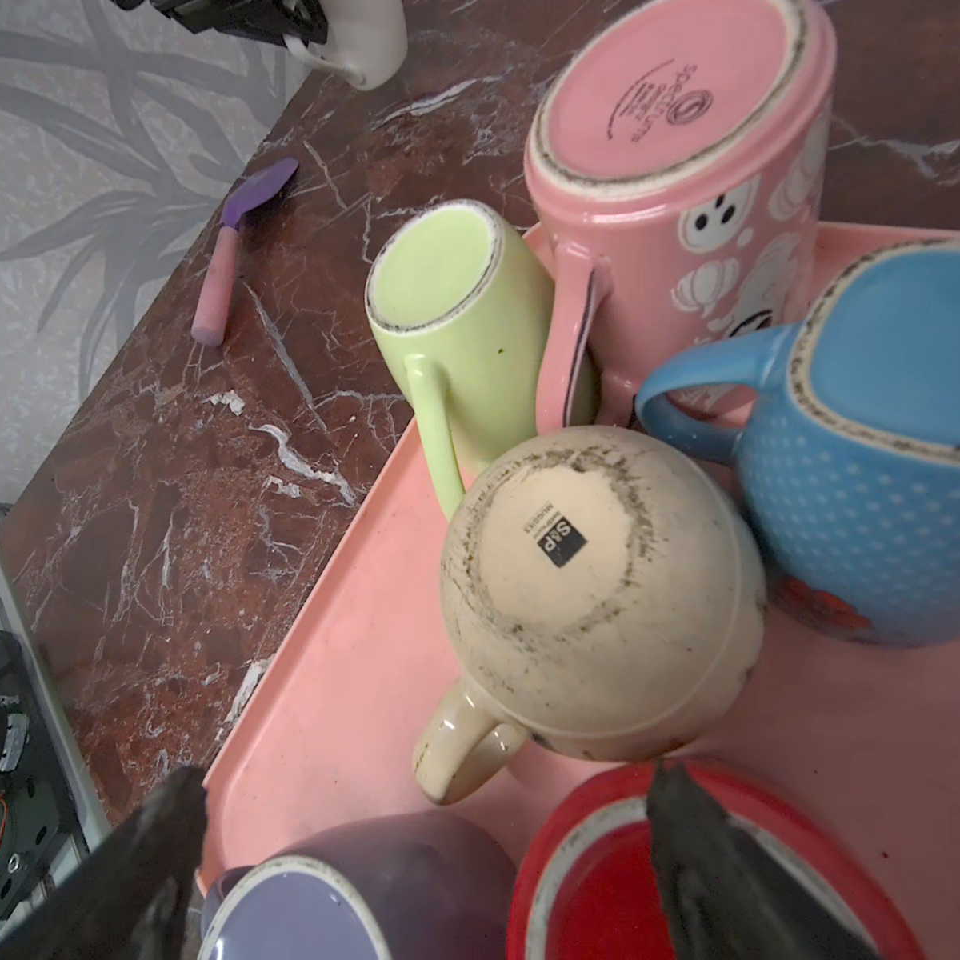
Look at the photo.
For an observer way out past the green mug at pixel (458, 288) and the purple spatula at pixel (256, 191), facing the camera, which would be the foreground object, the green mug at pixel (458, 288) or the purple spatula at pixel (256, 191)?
the purple spatula
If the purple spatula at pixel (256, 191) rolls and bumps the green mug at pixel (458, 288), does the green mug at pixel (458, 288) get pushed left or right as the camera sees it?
right
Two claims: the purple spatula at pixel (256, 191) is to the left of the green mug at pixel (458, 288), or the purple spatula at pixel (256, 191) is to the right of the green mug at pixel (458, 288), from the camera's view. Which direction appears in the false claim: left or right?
right
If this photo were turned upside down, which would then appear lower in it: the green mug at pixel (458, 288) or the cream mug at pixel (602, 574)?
the green mug
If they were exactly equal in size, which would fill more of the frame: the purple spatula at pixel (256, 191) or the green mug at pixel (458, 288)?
the green mug
